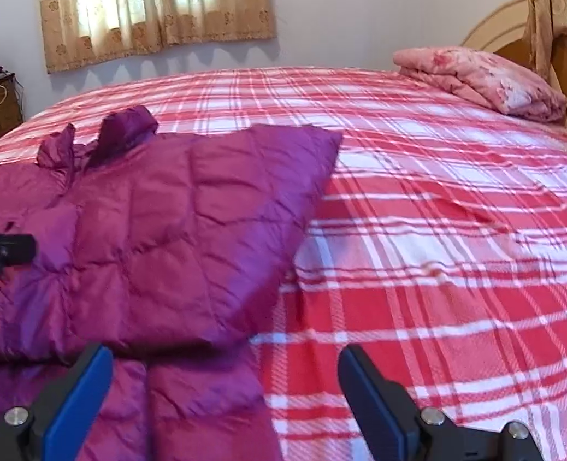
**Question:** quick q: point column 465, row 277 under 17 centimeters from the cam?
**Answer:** No

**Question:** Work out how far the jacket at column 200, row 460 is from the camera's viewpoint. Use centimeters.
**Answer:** 10.9 centimeters

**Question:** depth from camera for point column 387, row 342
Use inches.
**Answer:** 7.1 inches

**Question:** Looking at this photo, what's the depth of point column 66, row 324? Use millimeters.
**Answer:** 146 millimeters

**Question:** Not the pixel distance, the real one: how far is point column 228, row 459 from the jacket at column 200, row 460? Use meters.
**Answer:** 0.012 meters

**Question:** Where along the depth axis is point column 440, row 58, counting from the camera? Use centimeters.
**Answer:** 93.5 centimeters

